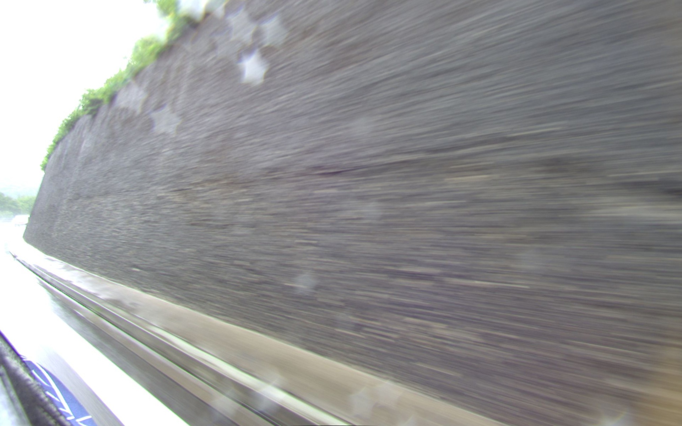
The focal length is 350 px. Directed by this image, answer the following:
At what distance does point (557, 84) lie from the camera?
8.25ft

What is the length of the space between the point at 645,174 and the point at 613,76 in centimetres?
65

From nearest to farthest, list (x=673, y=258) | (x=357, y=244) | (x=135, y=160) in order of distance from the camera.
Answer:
(x=673, y=258)
(x=357, y=244)
(x=135, y=160)

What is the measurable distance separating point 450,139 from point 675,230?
154 cm

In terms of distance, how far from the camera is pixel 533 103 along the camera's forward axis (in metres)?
2.61

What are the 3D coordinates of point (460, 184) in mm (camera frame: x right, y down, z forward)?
(988, -210, 2798)

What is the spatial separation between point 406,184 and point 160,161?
608 centimetres

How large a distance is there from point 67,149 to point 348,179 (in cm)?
2089

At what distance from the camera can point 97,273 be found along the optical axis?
8421 millimetres

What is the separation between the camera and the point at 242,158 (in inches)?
205

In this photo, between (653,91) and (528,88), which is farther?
(528,88)

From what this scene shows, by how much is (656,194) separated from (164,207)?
22.4 ft

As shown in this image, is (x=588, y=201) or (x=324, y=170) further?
(x=324, y=170)

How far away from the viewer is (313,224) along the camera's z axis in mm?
3846

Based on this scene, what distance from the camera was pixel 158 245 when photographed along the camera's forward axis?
6.31 meters

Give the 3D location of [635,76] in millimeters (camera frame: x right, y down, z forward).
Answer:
(1884, -824, 2228)

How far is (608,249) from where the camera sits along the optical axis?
2.15m

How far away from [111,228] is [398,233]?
26.7ft

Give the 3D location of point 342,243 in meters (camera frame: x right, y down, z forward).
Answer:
(0.07, 0.30, 3.49)

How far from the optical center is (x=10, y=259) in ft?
46.7

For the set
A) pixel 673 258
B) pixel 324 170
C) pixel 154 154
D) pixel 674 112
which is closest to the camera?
pixel 673 258

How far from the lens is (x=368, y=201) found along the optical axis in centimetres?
346
